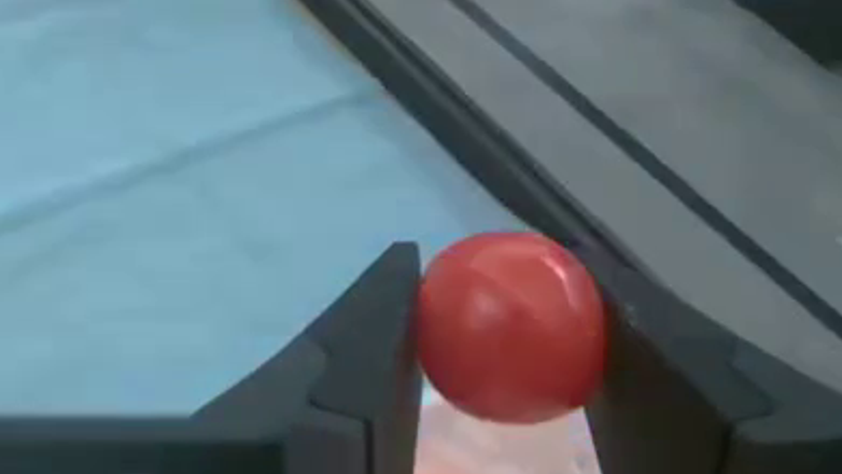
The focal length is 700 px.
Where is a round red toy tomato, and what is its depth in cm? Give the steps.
Location: (509, 304)
Endpoints: (510, 233), (510, 421)
Span in the image = 421 - 233 = 188 px
Actual span ≈ 2.4 cm
Depth = focal length × actual span / span in the image = 700 × 2.4 / 188 = 8.9 cm
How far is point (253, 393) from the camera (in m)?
0.06
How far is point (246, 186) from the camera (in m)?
0.30
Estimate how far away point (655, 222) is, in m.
1.67
